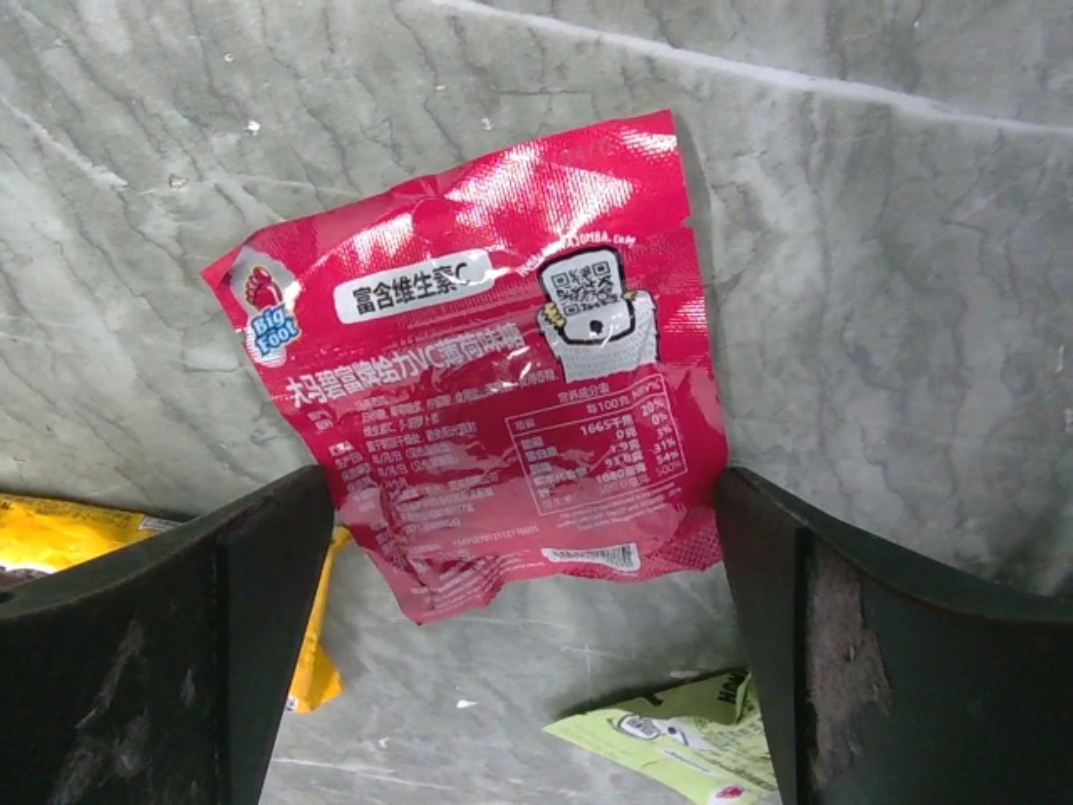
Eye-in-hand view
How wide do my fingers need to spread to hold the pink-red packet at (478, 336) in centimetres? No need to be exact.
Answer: roughly 9 centimeters
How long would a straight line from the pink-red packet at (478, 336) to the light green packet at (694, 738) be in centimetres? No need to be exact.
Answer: roughly 13 centimeters
